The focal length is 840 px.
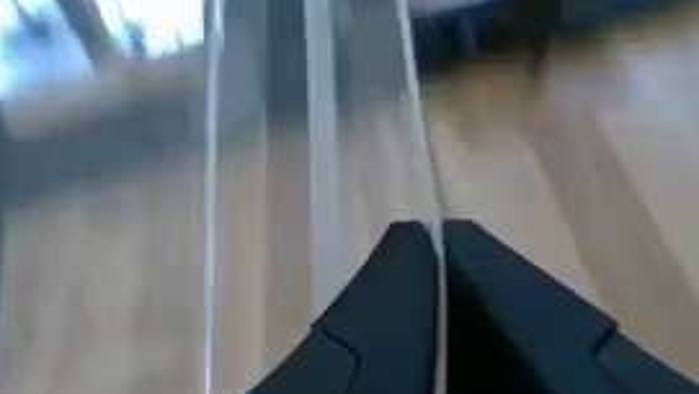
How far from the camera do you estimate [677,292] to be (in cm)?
41.0

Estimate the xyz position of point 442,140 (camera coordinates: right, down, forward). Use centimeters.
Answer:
(6.0, -3.8, 54.3)

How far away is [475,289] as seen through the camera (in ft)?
0.280

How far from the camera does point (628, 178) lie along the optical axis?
0.471 meters

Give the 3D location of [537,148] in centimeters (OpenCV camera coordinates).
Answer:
(11.4, -3.1, 50.9)

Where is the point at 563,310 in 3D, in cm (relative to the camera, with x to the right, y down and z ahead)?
(2.0, 1.0, 8.0)

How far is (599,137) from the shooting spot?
0.498 meters

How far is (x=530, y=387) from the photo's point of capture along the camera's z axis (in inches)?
2.66

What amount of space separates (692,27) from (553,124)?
121 mm

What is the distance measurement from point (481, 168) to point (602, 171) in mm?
72

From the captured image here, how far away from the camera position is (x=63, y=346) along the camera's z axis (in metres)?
0.309

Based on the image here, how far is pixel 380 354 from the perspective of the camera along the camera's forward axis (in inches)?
2.78

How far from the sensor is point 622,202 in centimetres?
46.0

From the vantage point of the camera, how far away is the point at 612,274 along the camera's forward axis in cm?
43.1
